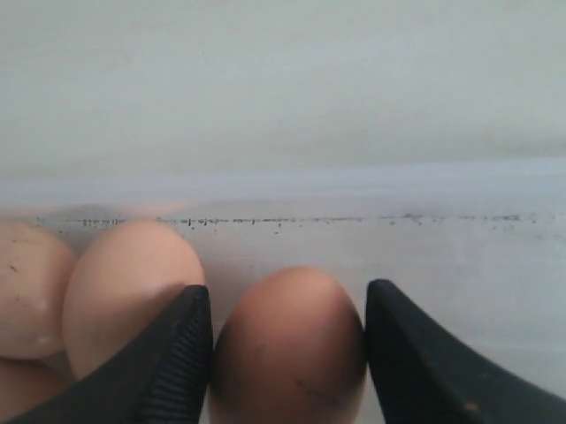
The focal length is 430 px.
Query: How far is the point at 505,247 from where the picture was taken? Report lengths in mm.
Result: Approx. 136 mm
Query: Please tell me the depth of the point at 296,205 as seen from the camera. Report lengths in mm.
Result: Approx. 154 mm
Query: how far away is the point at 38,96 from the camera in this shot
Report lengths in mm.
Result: Approx. 188 mm
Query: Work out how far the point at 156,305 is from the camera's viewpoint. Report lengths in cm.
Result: Approx. 11.6 cm
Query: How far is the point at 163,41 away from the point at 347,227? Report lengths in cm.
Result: Approx. 10.5 cm
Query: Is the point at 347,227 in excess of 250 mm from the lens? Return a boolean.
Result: False
